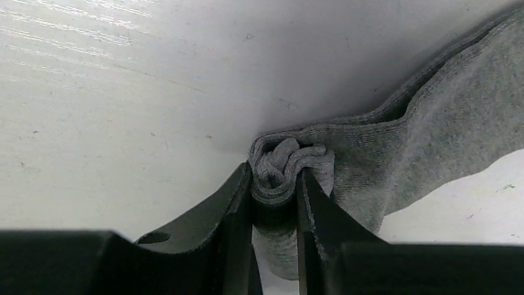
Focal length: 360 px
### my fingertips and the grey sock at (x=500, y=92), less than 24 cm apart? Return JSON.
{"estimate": true}

